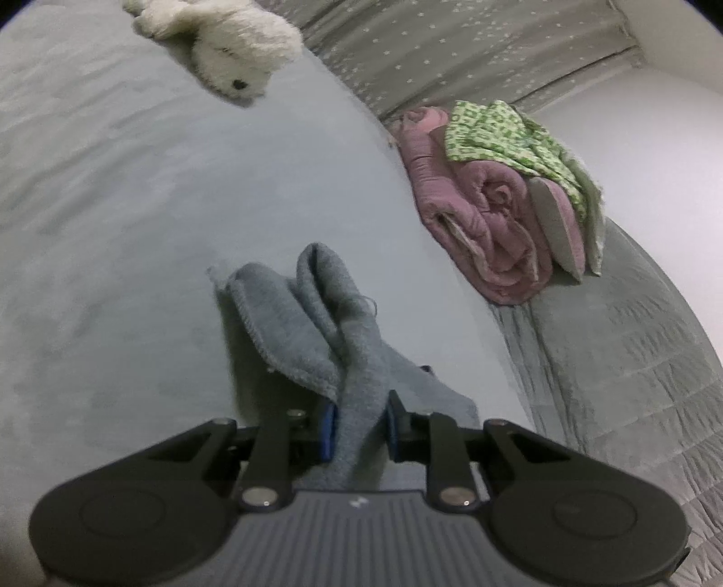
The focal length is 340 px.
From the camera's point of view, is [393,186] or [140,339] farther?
[393,186]

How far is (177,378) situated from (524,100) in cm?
256.2

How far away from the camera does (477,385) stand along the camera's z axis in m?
0.54

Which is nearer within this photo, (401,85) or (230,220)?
(230,220)

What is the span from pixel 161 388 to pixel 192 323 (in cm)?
4.3

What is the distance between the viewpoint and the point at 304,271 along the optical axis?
0.18 meters

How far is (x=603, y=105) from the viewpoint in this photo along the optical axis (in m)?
1.53

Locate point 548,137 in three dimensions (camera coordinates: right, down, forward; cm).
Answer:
(62.3, -58.6, 85.8)

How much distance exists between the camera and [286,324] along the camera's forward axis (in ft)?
0.55

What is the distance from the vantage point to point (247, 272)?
184mm

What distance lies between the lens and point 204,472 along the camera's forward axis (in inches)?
2.66

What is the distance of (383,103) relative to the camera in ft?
6.23

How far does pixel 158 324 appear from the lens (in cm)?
14.9

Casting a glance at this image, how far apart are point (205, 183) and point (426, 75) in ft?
7.13

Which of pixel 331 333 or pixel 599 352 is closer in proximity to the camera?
pixel 331 333

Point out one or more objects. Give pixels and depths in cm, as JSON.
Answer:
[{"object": "pale grey bed", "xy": [136, 226], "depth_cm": 15.8}, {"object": "grey garment", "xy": [307, 325], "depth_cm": 17.0}, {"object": "green patterned cloth", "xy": [502, 131], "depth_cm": 87.8}]

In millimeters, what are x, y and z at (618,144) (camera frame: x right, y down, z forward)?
(1571, -1037, 1369)

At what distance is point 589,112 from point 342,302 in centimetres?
256.5
